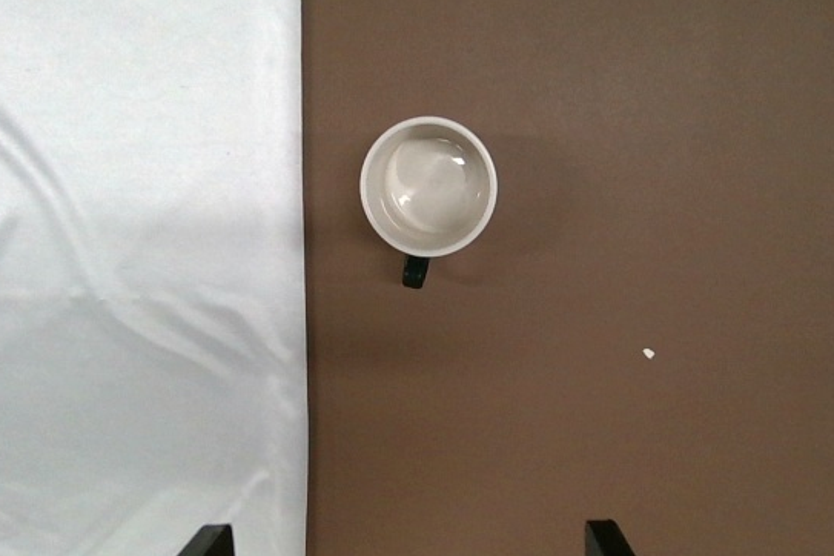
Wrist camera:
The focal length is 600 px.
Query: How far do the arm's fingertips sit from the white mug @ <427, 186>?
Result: About 36.9 centimeters straight-line.
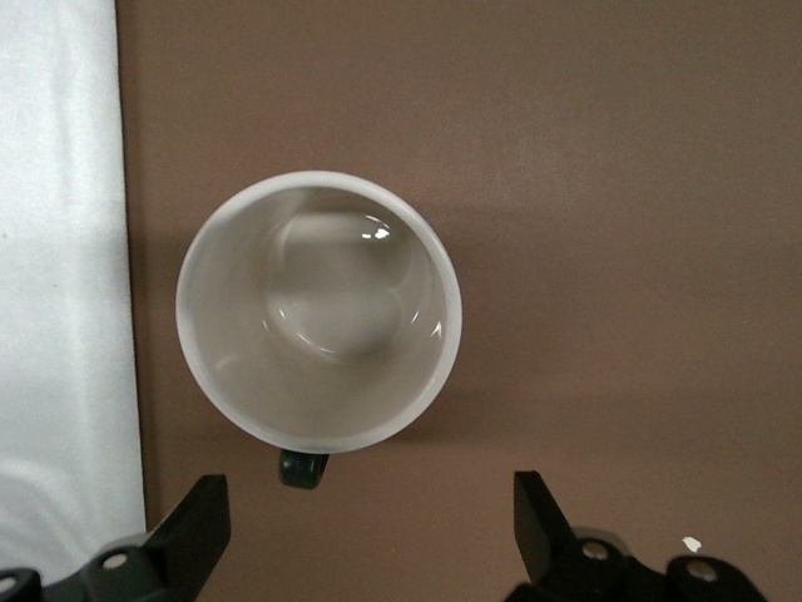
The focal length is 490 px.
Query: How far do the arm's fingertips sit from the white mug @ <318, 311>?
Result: About 10.5 centimeters straight-line.
